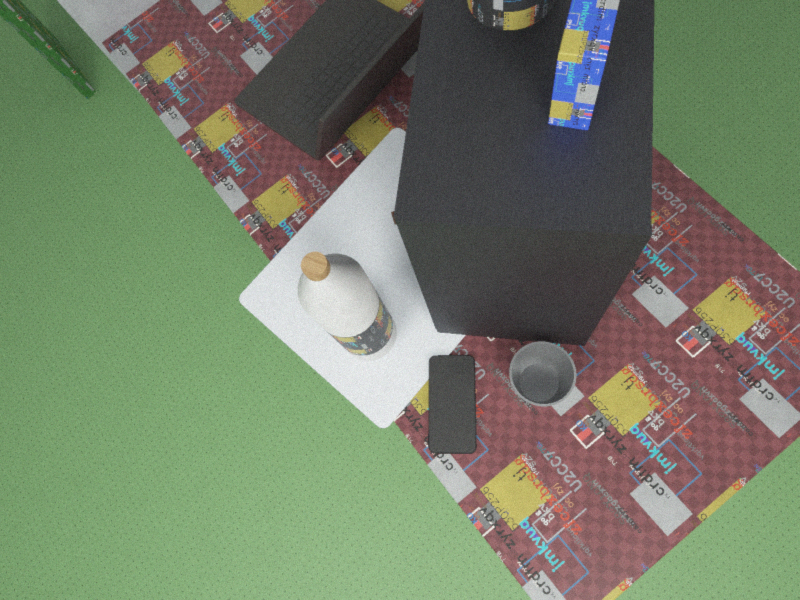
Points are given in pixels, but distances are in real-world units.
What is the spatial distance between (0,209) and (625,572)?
7.478 ft

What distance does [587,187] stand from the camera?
0.534 meters

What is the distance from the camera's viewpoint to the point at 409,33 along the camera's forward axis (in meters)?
0.933

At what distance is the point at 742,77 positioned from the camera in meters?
1.860

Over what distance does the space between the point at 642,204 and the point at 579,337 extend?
365 millimetres

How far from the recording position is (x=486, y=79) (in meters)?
0.583

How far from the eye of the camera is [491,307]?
77.4 centimetres

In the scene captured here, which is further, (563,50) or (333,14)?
(333,14)

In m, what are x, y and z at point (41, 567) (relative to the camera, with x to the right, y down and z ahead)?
(-1.029, 0.768, 1.730)

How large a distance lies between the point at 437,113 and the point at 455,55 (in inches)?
2.66

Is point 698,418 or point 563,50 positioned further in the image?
point 698,418

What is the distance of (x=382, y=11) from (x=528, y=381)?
0.738 m

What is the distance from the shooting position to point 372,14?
1.131 metres

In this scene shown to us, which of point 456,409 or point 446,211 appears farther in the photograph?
point 456,409

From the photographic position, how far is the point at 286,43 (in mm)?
1143

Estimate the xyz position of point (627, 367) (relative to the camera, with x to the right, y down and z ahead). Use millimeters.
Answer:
(333, 99, 882)

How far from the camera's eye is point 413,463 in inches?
65.39
